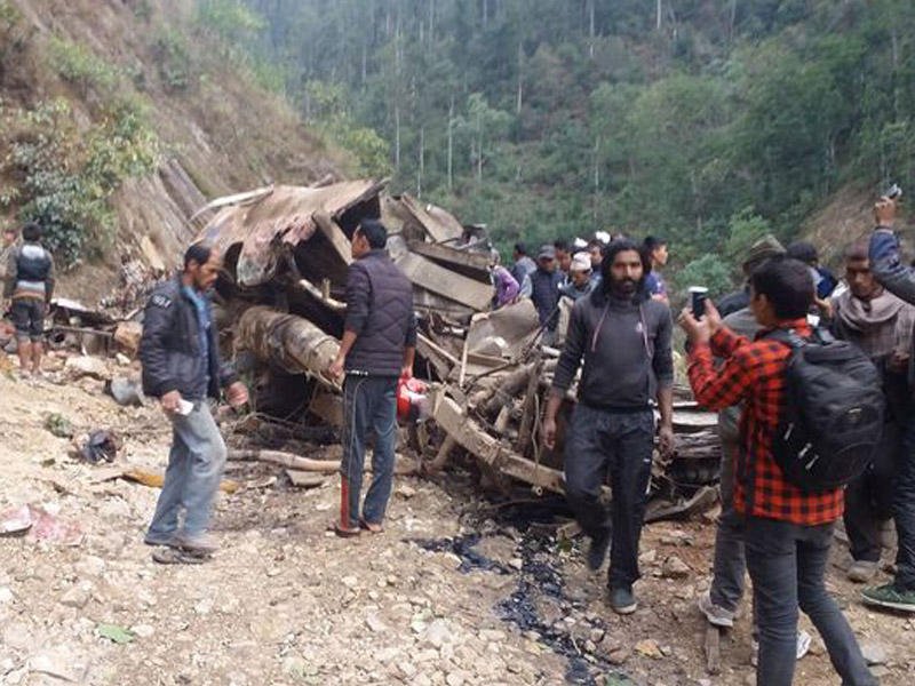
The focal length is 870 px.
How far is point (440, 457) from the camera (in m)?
5.316
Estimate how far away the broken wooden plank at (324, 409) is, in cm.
658.8
